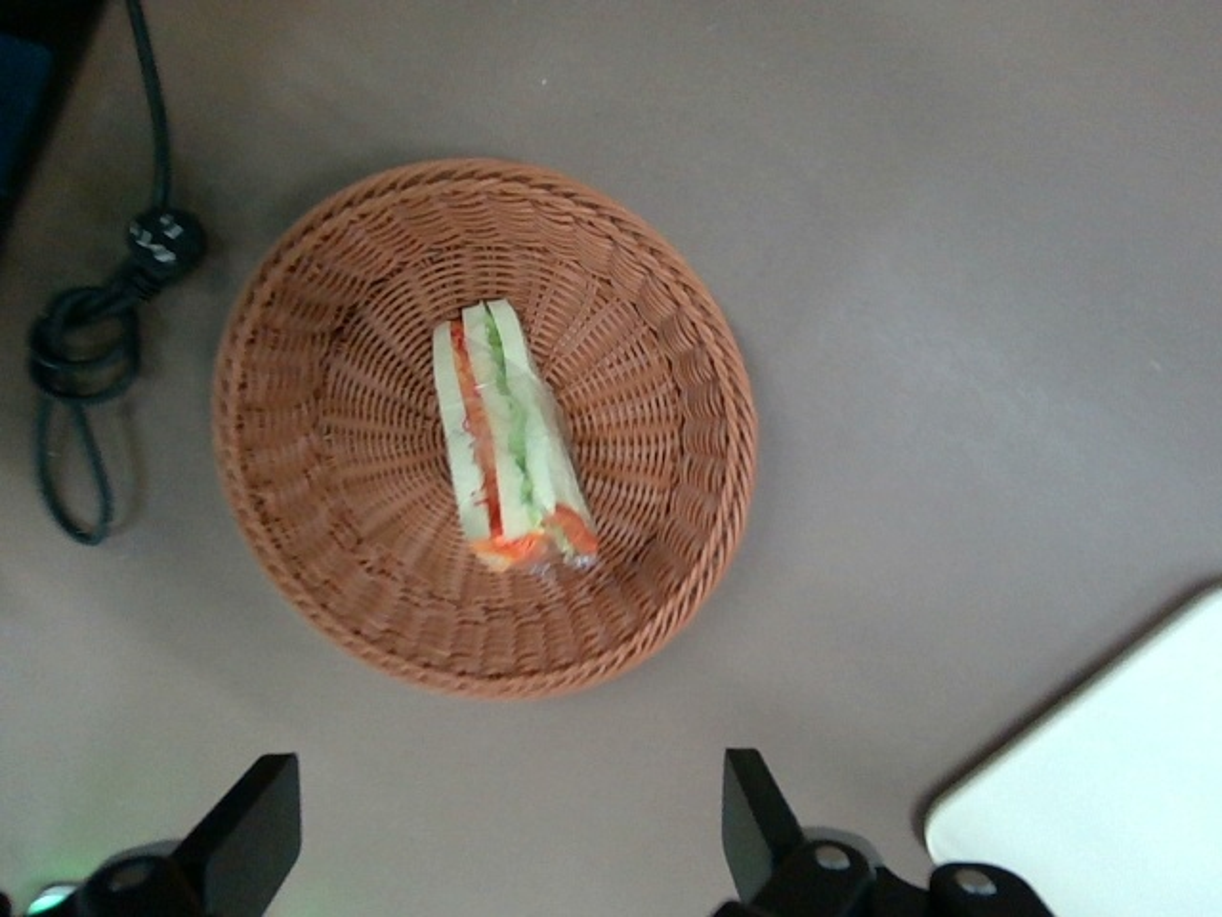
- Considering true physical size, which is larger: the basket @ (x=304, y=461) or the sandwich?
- The basket
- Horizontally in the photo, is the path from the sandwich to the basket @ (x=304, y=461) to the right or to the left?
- Left
